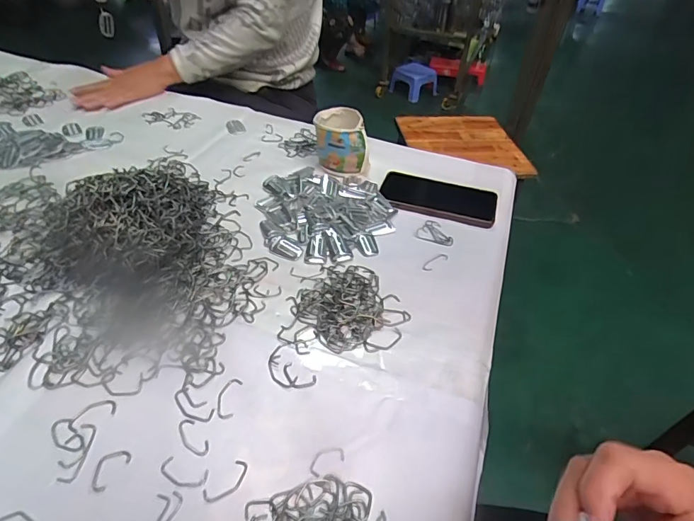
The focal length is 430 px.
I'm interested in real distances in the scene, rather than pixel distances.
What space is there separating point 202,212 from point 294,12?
574 millimetres

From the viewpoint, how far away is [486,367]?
17.29 inches

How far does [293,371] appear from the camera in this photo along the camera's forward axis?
0.417 m

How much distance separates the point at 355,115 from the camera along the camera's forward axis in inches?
26.50

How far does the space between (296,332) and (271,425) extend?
0.100 metres

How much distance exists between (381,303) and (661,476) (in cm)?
29.9

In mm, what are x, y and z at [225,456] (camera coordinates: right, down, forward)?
(-101, 164, 358)

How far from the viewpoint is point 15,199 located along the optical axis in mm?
585

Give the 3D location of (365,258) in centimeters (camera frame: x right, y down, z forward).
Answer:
(2.3, -0.2, 53.4)

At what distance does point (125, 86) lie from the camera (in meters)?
0.816

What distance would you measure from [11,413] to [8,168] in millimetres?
430

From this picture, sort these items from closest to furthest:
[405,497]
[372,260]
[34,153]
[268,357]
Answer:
[405,497]
[268,357]
[372,260]
[34,153]

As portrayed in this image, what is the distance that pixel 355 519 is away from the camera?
1.071 feet

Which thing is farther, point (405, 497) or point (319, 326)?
point (319, 326)

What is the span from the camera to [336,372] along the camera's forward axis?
41.8cm

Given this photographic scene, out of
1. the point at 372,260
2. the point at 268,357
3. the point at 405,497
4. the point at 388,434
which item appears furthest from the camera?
the point at 372,260

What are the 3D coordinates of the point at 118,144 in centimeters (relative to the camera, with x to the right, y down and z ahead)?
(-37.8, -19.2, 71.0)

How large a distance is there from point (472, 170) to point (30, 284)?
24.23 inches

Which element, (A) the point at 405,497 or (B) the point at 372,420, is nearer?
(A) the point at 405,497

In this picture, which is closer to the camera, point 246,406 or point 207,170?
point 246,406

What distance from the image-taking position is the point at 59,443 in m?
0.358

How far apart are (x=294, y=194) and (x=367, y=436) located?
36.0 cm

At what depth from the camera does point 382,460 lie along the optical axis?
36.0cm
